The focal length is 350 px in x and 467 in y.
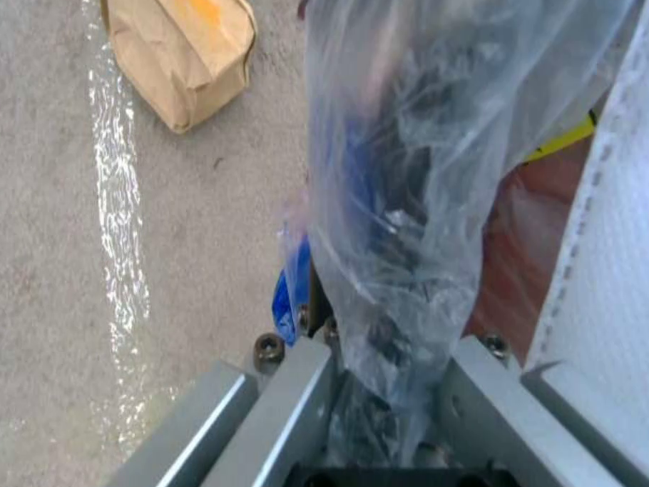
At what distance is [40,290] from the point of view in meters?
0.363

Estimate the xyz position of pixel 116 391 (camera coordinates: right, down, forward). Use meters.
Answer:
(-0.232, 0.124, 0.388)

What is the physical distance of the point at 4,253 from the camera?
353mm

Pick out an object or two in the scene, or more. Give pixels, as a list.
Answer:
- crinkly bag [408,163]

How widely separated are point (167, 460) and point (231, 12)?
0.353 meters

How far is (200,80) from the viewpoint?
1.112ft

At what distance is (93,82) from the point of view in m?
0.371

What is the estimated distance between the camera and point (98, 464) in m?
0.384

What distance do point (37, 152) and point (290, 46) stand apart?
0.948 ft

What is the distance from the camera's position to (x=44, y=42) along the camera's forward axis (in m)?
0.357

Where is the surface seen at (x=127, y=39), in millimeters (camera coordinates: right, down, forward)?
(-204, -159, 358)

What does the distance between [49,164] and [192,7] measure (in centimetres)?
19.8

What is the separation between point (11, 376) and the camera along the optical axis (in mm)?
357

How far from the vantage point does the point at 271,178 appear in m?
0.431

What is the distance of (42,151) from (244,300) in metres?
0.241
